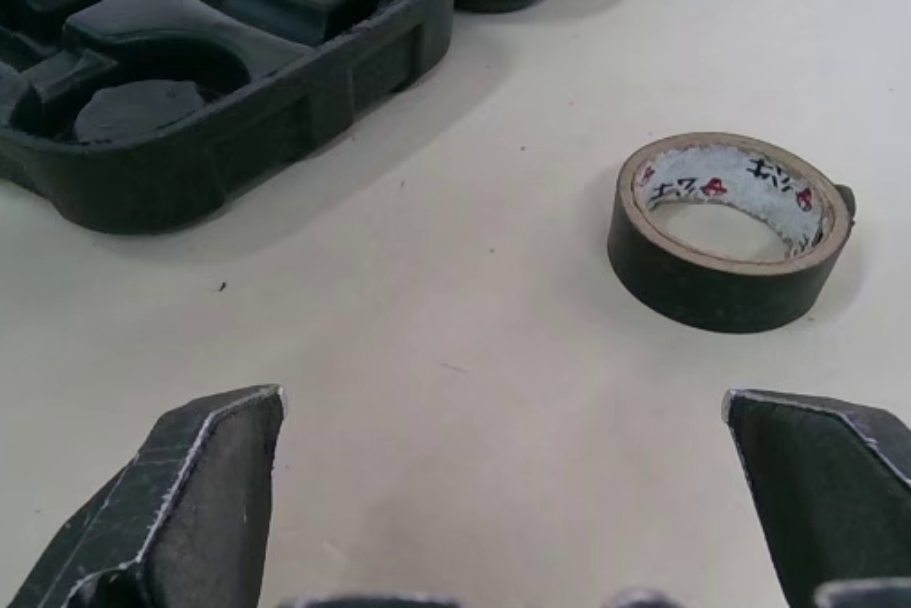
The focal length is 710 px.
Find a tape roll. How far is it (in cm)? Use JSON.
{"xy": [711, 292], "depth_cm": 15.2}
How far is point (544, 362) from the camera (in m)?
0.156
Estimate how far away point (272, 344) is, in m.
0.157
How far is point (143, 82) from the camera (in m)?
0.188
